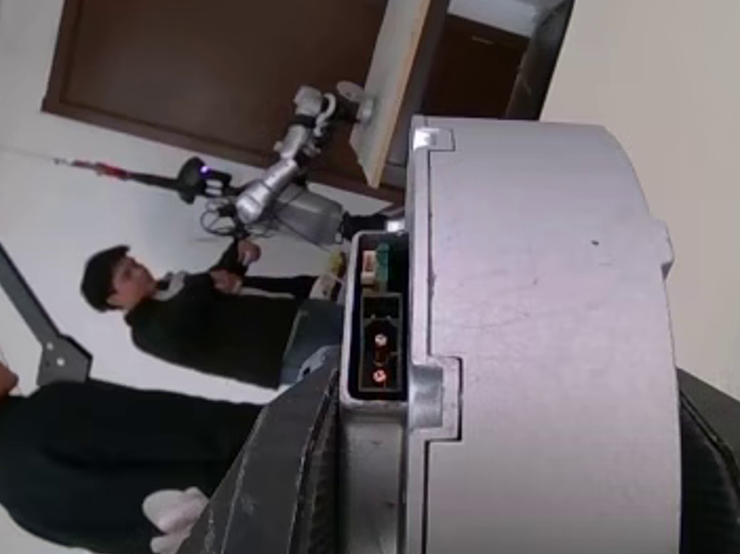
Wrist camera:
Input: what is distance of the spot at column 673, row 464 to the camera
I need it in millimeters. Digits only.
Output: 73
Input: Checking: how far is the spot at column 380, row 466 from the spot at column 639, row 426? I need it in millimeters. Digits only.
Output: 26
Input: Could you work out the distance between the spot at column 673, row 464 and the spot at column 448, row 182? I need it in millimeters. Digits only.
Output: 37
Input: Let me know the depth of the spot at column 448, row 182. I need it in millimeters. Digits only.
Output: 91
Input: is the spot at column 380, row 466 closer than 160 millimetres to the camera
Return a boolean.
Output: true
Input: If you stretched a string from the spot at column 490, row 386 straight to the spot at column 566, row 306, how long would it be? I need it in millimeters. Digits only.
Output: 11
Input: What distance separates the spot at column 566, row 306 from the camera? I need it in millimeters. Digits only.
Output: 79
